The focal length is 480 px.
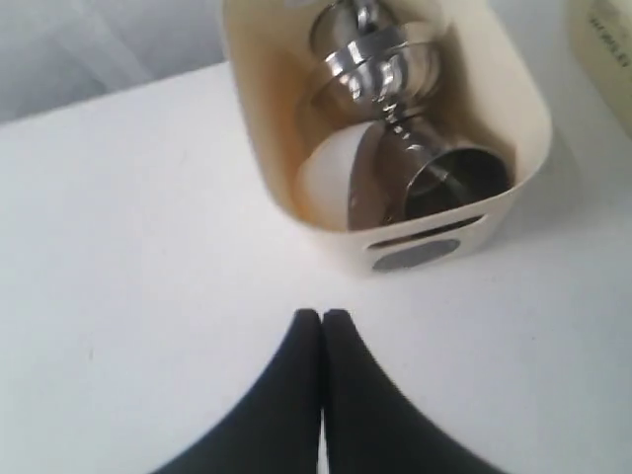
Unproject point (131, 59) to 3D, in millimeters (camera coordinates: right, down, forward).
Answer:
(-223, -190, 600)

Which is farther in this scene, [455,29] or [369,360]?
[455,29]

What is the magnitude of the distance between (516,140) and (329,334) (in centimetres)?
25.9

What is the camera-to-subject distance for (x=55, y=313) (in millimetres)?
451

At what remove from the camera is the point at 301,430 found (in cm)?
6.9

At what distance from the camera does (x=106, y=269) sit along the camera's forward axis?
18.16 inches

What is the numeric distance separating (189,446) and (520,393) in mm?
260

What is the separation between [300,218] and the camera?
11.93 inches

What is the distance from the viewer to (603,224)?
408 millimetres

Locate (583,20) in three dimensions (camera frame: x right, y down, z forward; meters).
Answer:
(0.237, -0.172, 0.433)

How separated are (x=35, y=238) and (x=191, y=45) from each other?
11.25 inches

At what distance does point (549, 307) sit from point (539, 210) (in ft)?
0.273

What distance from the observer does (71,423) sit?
1.344 ft

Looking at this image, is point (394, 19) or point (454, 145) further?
point (394, 19)

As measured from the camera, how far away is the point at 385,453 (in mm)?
63

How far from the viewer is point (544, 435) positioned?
0.357 metres

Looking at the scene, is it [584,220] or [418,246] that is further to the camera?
[584,220]

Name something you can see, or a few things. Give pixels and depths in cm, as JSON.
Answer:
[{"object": "steel mug", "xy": [450, 173], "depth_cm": 35.4}, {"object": "circle bin", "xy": [434, 258], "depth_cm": 38.3}, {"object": "white bowl", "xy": [332, 173], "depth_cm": 33.1}]
